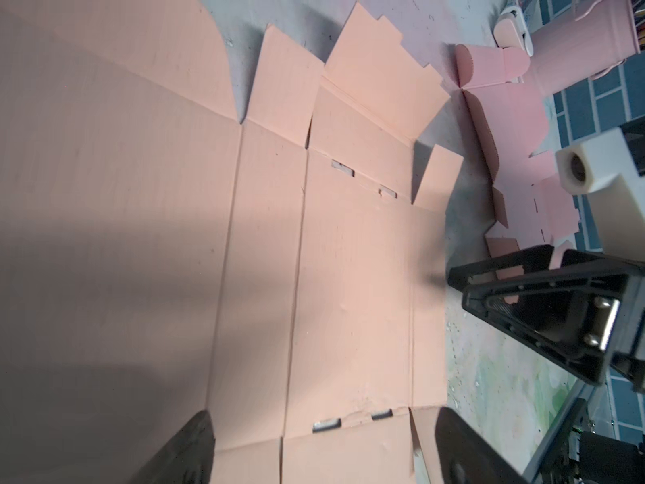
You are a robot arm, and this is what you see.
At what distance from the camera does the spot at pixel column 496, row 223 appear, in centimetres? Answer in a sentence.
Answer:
The depth of the spot at pixel column 496, row 223 is 31.7 centimetres.
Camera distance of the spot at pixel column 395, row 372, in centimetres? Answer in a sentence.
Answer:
The camera is separated from the spot at pixel column 395, row 372 by 18.5 centimetres.
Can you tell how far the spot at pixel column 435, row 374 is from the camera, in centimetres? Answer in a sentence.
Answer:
Relative to the camera, the spot at pixel column 435, row 374 sits at a depth of 21.2 centimetres.
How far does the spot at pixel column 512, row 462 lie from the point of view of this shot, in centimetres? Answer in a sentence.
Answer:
The spot at pixel column 512, row 462 lies at roughly 27.3 centimetres from the camera.
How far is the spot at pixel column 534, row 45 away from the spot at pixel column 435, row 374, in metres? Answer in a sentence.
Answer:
The spot at pixel column 435, row 374 lies at a distance from the spot at pixel column 534, row 45 of about 0.471 metres.
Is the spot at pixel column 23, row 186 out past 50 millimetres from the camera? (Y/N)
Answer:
Y
